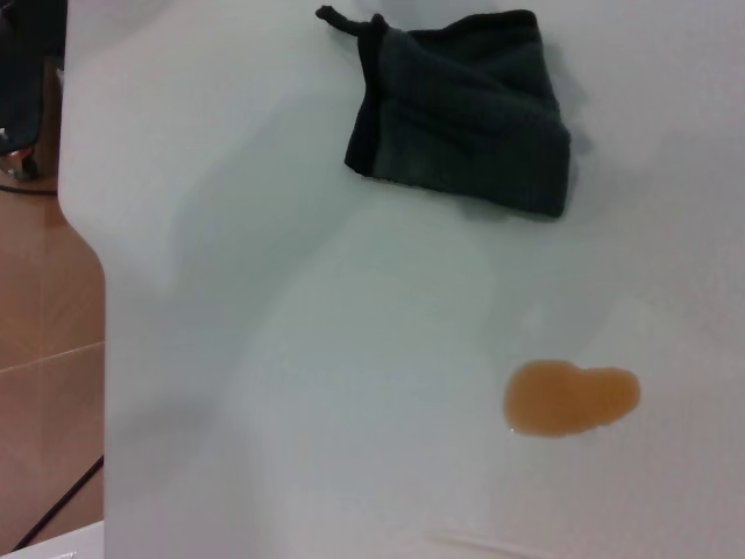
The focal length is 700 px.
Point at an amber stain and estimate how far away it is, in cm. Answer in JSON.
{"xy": [570, 400], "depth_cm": 27.5}
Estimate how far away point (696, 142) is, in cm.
32.6
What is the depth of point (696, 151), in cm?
32.4
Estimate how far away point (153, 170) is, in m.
0.356
